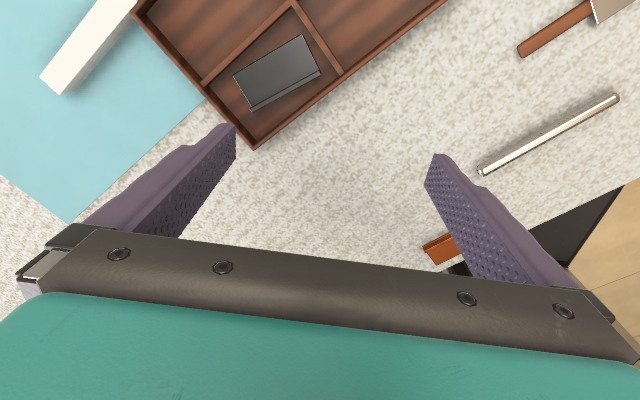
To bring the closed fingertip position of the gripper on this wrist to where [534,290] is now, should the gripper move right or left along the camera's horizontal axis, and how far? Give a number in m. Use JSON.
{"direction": "right", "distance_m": 0.047}

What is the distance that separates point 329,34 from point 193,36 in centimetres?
12.8

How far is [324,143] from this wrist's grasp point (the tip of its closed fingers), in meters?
0.141

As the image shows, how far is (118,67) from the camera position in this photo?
31.0 centimetres

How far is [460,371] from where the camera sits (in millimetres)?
57

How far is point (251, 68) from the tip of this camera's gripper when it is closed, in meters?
0.156

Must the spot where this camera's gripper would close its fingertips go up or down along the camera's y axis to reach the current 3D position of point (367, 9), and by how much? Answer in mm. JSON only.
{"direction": "up", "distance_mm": 140}

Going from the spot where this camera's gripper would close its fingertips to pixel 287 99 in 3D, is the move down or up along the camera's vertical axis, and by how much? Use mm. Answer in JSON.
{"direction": "up", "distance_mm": 73}

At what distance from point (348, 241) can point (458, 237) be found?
0.845ft

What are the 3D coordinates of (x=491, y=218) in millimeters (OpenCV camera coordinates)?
(75, 8, 135)

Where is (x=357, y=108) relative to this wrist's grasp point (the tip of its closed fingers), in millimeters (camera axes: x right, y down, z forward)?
(30, -66, 117)

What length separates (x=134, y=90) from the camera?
0.321 metres

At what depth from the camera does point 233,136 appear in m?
0.196

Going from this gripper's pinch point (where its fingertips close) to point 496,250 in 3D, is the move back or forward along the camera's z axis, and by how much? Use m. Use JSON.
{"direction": "back", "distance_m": 0.083}

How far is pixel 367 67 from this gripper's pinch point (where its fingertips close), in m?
0.144

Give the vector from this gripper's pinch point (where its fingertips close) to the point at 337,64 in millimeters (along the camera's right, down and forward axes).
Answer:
(8, -96, 81)

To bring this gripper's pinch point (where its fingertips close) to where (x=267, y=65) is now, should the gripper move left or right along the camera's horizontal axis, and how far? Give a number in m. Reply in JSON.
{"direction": "left", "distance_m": 0.059}

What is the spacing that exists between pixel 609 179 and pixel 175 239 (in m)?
0.453

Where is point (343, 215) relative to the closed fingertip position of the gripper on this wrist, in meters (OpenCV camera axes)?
(0.021, 0.049, 0.182)

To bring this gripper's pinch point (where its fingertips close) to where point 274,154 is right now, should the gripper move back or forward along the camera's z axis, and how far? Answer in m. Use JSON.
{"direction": "forward", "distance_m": 0.146}
